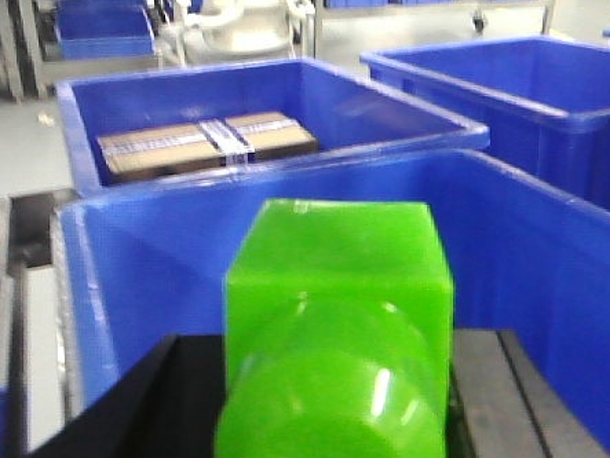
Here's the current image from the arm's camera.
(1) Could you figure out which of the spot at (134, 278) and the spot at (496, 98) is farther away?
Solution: the spot at (496, 98)
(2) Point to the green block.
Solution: (339, 340)
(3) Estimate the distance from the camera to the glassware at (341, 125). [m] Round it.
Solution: I don't see any glassware in this image.
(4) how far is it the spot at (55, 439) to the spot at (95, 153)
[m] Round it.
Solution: 0.78 m
